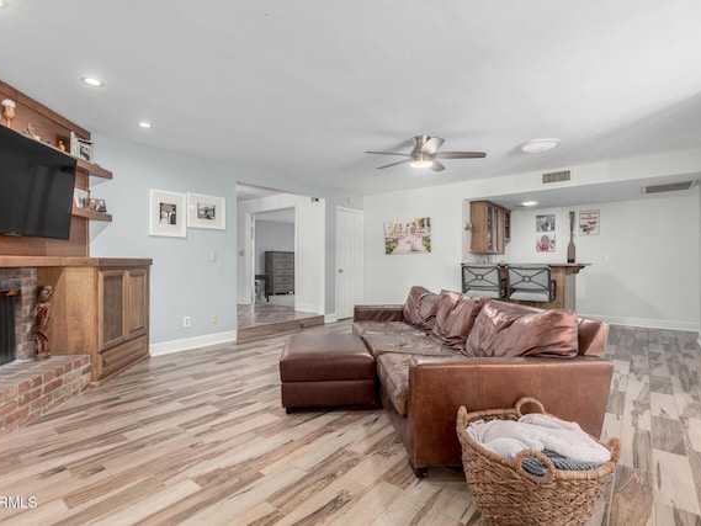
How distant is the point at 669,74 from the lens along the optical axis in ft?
8.45

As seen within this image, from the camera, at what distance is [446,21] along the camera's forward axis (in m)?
2.00

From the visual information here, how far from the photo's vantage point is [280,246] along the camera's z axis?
11297mm

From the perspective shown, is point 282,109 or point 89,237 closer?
point 282,109

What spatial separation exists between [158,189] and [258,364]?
7.61 ft

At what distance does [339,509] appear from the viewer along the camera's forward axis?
165cm

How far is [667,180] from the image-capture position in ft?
15.6

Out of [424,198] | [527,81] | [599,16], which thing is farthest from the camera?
[424,198]

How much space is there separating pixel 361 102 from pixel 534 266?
3.18m

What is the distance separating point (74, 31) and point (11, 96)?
1218 mm

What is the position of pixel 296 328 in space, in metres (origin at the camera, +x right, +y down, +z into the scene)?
(-0.85, 1.02, 5.81)

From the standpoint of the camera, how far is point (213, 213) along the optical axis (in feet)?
15.7

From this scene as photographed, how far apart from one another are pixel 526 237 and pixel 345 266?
358cm

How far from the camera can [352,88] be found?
275 cm

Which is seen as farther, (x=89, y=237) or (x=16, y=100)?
(x=89, y=237)

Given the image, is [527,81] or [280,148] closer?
[527,81]

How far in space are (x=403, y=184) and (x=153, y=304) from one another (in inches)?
163

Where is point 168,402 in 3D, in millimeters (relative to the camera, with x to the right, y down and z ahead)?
(-1411, 1076, 2847)

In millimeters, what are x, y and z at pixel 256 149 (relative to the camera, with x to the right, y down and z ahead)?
(-1085, -1309, 4273)

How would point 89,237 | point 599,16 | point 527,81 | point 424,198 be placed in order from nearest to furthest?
point 599,16
point 527,81
point 89,237
point 424,198

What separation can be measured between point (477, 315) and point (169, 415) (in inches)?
93.4

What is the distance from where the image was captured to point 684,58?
237cm

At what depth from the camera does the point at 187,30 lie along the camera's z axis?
2.07 metres
